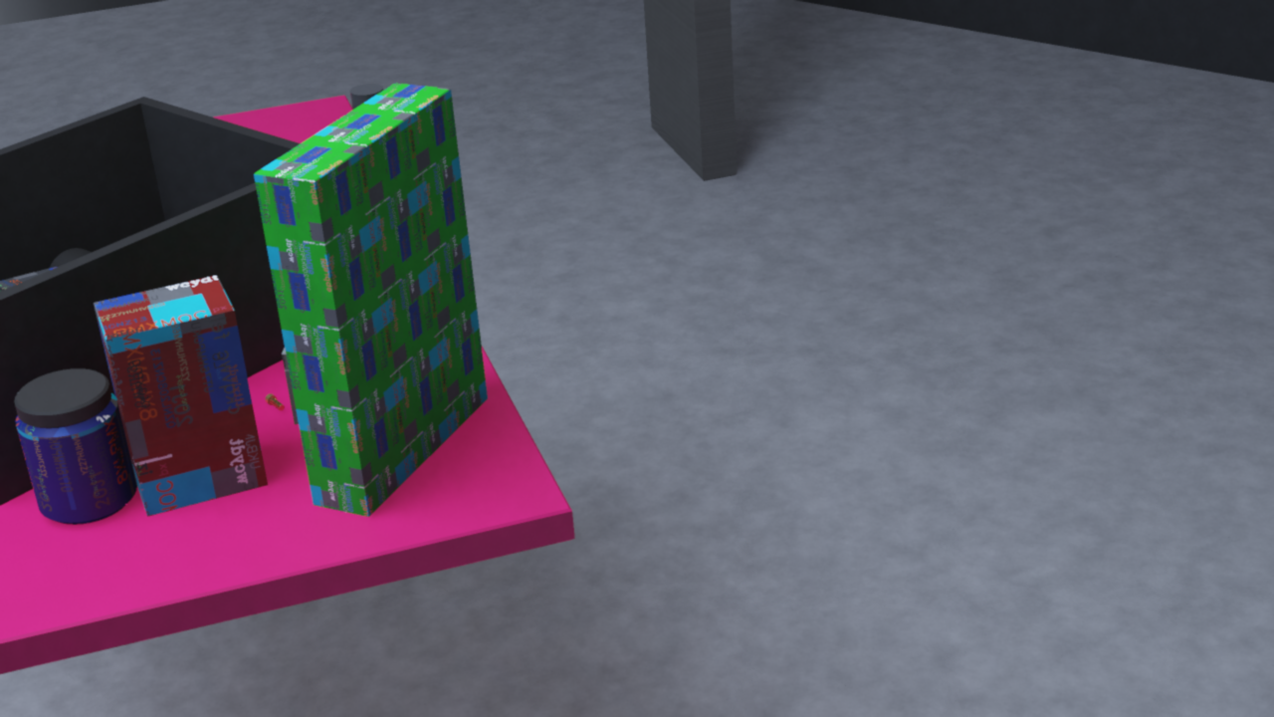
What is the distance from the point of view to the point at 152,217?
6.015ft

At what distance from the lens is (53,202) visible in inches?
68.41

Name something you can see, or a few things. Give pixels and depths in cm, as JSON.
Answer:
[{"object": "jar", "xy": [75, 446], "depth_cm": 137.5}]

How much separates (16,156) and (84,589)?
544 millimetres

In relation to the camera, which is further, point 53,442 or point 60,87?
point 60,87

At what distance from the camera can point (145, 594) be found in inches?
52.08

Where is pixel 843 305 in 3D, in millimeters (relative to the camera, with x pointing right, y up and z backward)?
(424, 109, -3619)

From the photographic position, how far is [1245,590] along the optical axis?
8.853ft

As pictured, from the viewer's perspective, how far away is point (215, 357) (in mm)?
1380

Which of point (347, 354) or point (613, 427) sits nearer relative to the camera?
point (347, 354)

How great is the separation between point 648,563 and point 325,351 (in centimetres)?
158.7

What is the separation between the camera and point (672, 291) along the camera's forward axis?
372.5cm

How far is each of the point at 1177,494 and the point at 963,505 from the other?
35.5 centimetres

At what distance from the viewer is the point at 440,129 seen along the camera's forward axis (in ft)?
4.617

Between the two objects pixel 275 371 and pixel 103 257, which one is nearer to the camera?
pixel 103 257

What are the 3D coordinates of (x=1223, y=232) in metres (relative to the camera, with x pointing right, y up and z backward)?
(1.267, 0.272, -3.806)

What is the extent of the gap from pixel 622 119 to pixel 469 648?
2.232 m

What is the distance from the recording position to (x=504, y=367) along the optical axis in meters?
3.474
